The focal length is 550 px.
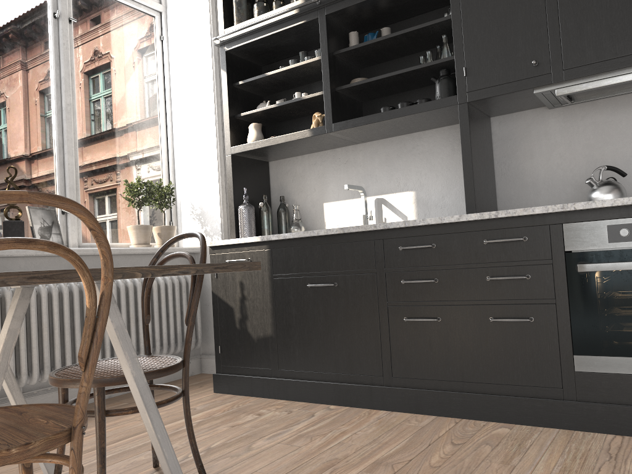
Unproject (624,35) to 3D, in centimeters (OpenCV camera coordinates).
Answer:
(134, -90, 238)

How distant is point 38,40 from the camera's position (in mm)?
3526

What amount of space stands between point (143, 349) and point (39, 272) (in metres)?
2.48

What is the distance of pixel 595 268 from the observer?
7.31ft

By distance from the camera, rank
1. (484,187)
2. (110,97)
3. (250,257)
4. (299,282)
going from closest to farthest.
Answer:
(484,187), (299,282), (250,257), (110,97)

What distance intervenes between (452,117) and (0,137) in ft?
8.71

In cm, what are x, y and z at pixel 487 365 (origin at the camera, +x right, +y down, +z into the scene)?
(79, 56, 250)

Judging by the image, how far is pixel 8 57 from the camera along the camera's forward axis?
3.35 metres

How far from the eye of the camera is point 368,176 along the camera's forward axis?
3.53 meters

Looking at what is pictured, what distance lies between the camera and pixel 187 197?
14.0 feet

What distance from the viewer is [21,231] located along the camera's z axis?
312cm

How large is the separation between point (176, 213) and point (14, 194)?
342 centimetres

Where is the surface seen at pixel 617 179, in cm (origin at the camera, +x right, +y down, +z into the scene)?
(151, -31, 275)

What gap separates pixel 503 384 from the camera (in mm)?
2461

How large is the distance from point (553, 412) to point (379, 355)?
85 centimetres

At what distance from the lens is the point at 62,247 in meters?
1.07

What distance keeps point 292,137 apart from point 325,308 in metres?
1.09

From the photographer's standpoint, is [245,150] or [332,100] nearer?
[332,100]

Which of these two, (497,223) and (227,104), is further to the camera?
(227,104)

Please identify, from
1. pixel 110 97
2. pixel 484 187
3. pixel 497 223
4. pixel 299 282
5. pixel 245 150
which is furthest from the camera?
pixel 110 97

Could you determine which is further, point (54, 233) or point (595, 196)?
point (54, 233)

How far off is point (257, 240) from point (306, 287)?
42 cm

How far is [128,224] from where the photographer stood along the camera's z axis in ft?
13.1
